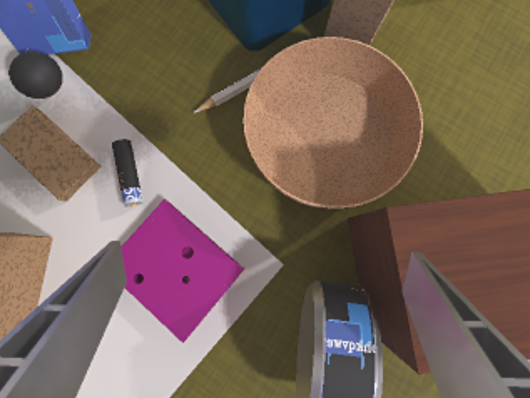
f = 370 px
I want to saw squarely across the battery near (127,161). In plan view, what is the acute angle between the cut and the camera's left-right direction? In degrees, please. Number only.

15

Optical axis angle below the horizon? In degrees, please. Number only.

84

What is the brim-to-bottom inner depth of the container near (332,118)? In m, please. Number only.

0.04

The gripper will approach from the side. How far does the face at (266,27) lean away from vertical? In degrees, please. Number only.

0

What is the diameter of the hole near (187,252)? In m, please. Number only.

0.01

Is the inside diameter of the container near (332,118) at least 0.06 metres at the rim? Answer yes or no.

yes

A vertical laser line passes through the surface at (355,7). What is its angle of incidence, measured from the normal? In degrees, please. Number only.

90

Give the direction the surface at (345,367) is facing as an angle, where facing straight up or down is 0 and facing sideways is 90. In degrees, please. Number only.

9

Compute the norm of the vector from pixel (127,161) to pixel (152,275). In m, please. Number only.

0.09

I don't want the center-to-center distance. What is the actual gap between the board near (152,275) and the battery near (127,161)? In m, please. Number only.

0.01

